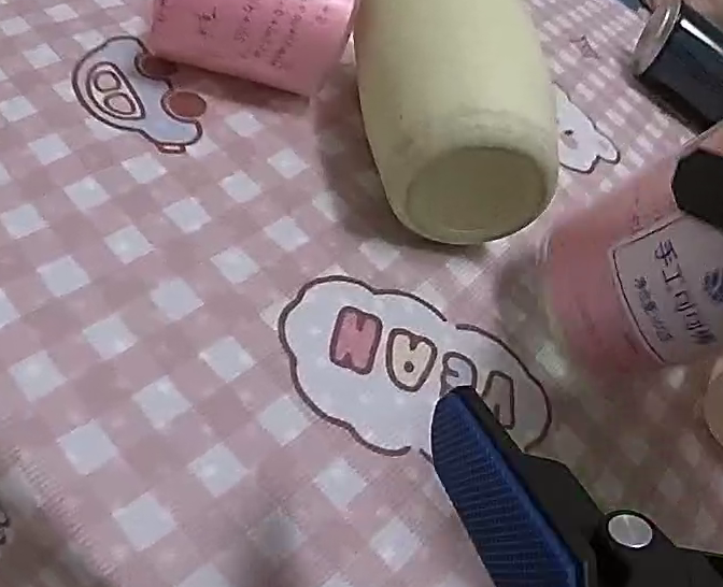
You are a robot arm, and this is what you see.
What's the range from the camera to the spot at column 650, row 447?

23.4 centimetres.

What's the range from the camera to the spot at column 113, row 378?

16.9 centimetres.

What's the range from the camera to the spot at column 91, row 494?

15.0 centimetres.

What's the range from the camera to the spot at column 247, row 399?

18.3 centimetres.

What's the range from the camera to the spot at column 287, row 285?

21.1 centimetres.

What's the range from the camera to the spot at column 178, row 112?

23.6 centimetres.

